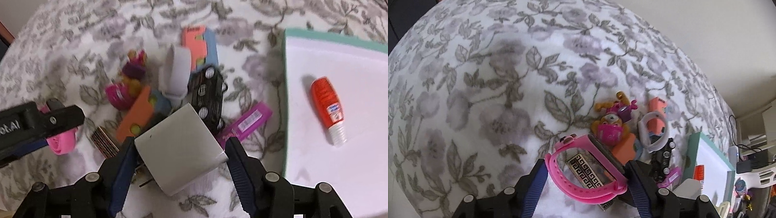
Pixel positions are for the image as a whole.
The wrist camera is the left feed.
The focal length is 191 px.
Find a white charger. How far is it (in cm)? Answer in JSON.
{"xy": [181, 151], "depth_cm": 10.1}
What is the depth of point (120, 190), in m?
0.076
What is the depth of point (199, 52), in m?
0.221
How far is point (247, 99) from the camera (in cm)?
19.9
